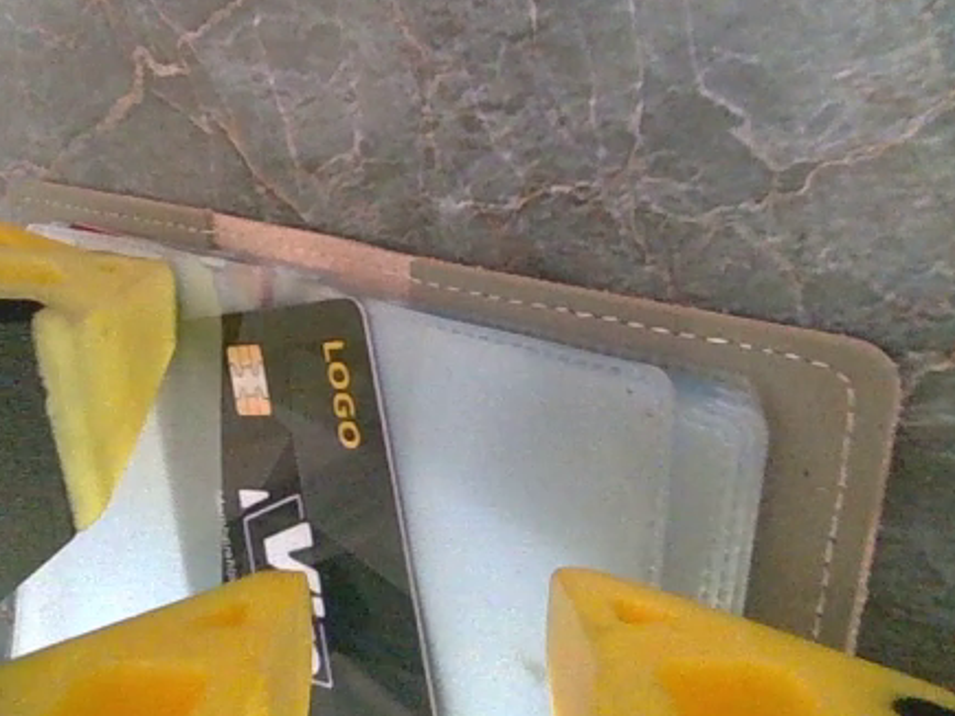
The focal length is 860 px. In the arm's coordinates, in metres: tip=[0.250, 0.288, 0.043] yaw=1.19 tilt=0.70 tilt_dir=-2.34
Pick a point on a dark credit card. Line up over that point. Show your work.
Dark credit card: at (319, 468)
Going straight down, the gripper lands at: (518, 542)
Offset right in the picture ~ -0.032 m
Offset up in the picture ~ 0.002 m
Picture right, in the arm's axes = (cos(yaw), sin(yaw)) = (cos(1.19), sin(1.19)) = (0.372, 0.928)
Picture up, in the arm's axes = (-sin(yaw), cos(yaw)) = (-0.928, 0.372)
Move = offset right * picture right + offset up * picture up = -0.032 * (0.372, 0.928) + 0.002 * (-0.928, 0.372) = (-0.014, -0.029) m
New position = tip + move = (0.250, 0.288) + (-0.014, -0.029) = (0.236, 0.259) m
Distance to move = sqrt((-0.014)**2 + (-0.029)**2) = 0.032 m
Lined up before moving (within 0.02 m)? 0.032 >= 0.02, so no
